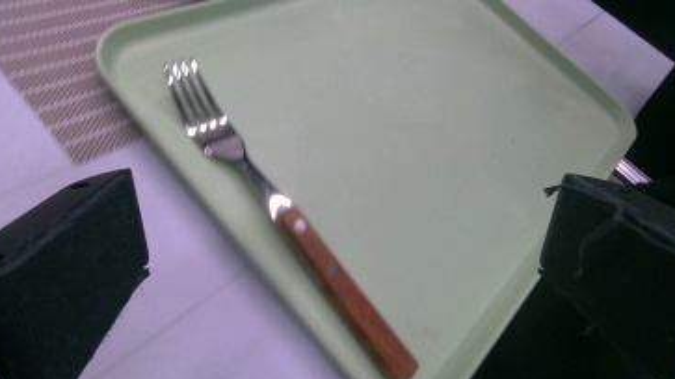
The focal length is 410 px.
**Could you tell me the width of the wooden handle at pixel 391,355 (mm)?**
15 mm

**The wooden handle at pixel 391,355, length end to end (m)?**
0.10 m

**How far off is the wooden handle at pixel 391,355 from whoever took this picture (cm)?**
19 cm

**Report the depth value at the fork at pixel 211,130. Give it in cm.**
23 cm

